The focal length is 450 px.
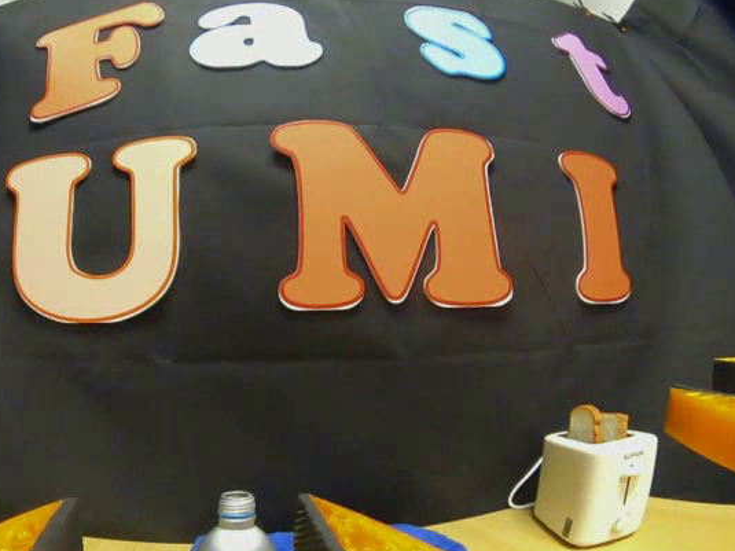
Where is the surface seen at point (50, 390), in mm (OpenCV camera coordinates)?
(-418, 178, 459)

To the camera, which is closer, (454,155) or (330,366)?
(330,366)

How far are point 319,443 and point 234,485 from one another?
5.32 inches

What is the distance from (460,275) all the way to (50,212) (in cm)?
61.7

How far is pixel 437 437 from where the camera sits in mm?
611

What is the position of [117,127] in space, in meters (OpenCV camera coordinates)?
(-0.370, -0.287, 0.589)

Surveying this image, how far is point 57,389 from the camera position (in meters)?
0.463

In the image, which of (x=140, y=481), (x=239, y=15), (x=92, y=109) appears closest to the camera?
(x=140, y=481)

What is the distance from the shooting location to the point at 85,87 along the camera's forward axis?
60.1cm

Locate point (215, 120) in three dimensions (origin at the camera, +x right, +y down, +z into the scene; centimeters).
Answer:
(-21.4, -28.1, 62.4)

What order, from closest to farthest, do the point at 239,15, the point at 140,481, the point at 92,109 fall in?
the point at 140,481, the point at 92,109, the point at 239,15

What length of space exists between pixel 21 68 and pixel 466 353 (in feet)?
3.254

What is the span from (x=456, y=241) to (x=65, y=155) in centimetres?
62.1

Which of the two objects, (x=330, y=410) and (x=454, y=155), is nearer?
(x=330, y=410)

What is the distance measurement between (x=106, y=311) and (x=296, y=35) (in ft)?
2.156

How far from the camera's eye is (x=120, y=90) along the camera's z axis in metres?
0.613

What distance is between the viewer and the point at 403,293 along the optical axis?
2.024ft

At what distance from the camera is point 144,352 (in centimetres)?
50.9

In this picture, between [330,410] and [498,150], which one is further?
[498,150]

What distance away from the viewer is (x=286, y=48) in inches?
27.57

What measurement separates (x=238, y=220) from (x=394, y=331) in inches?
10.86

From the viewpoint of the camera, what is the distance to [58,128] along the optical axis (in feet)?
1.868

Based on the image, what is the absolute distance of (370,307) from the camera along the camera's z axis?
1.986 feet
